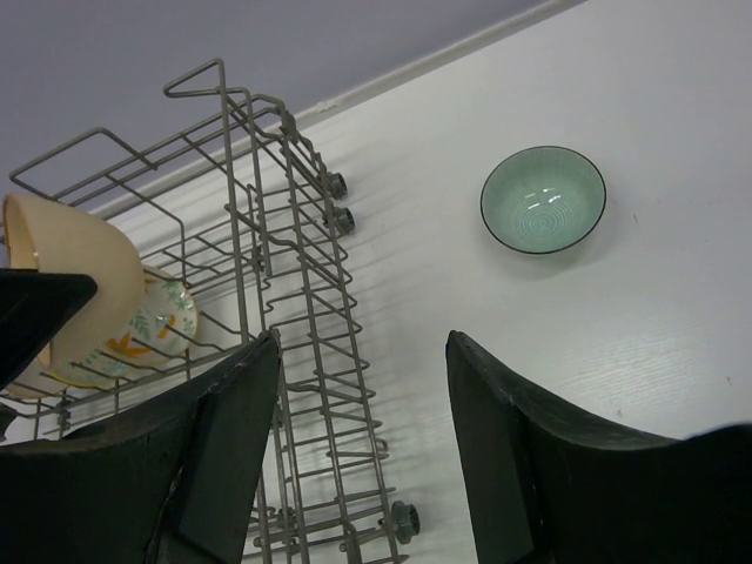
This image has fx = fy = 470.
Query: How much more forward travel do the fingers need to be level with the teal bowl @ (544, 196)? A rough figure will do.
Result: 292 mm
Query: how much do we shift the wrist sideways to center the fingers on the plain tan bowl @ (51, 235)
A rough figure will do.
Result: 182 mm to the left
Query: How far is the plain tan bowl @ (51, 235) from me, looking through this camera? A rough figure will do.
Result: 263 mm
